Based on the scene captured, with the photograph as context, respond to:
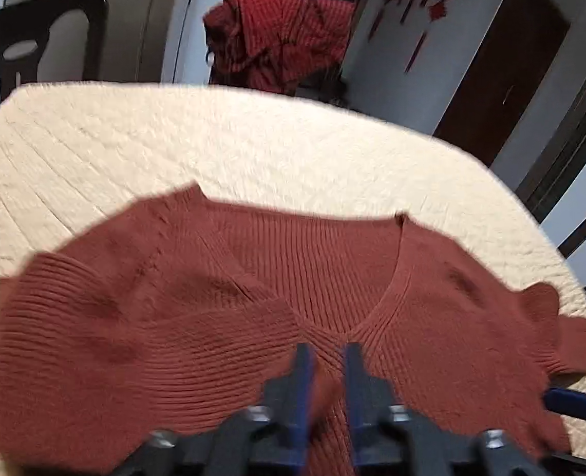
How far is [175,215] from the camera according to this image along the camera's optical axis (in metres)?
0.194

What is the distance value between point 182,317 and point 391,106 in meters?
2.767

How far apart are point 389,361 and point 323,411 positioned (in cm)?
5.3

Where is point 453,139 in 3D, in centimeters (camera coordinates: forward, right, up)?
(228.7, 129.7, 84.2)

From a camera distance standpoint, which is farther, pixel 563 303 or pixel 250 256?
pixel 563 303

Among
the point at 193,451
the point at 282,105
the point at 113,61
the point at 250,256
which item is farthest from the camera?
the point at 113,61

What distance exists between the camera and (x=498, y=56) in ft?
5.808

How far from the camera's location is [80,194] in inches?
8.10

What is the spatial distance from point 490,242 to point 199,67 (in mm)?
1603

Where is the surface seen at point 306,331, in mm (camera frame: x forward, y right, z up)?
(162, 7, -49)

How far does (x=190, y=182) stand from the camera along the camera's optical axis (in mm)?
248

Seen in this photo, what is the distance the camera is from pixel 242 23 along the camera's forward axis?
78.3 centimetres

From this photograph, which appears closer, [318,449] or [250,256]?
[318,449]

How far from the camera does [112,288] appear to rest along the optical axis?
0.145 m

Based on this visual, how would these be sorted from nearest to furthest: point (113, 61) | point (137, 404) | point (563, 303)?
point (137, 404)
point (563, 303)
point (113, 61)

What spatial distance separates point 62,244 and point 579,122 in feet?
10.064

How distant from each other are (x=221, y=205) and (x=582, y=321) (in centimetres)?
41.2

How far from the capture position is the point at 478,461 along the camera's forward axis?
52mm

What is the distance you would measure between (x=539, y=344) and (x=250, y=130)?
0.354m

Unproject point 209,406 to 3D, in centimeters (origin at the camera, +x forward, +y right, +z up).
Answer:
(11.8, -3.7, -7.0)

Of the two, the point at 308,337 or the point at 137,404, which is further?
the point at 308,337

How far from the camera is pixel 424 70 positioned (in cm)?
209.6

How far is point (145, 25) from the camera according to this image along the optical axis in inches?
26.84
